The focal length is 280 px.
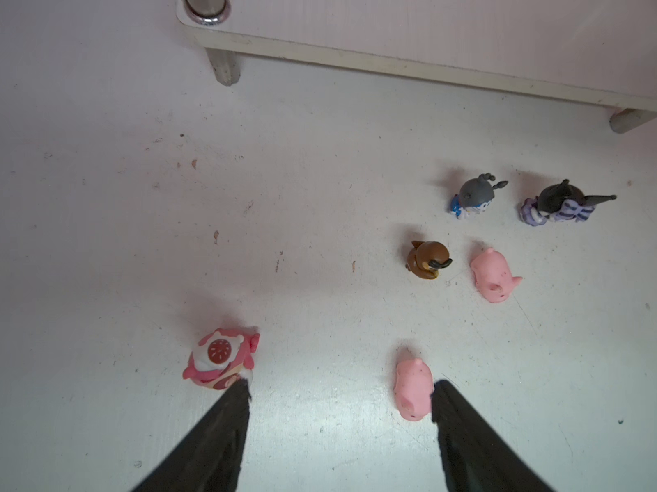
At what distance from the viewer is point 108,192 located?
232mm

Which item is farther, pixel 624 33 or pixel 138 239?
pixel 624 33

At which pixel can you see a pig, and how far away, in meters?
[412,395], 0.220 meters

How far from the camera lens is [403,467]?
23.5 cm

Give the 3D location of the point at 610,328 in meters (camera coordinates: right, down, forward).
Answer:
(0.302, 0.082, 0.283)

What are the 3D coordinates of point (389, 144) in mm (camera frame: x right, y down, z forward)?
(61, -96, 274)

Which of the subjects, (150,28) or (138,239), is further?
(150,28)

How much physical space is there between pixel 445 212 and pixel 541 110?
0.585 feet

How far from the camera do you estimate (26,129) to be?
9.02 inches

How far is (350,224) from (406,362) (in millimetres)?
123

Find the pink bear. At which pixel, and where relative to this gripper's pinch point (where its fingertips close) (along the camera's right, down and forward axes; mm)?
[220,357], offset (-69, 14, 74)

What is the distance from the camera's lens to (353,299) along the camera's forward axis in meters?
0.248

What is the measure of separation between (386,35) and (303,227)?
16.1 cm

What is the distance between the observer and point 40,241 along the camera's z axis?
0.220 metres

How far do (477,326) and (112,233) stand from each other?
328 millimetres

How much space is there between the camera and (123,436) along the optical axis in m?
0.210

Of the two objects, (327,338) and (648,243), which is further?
(648,243)

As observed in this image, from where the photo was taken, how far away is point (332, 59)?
212mm

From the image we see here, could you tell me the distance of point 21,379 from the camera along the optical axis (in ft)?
0.679
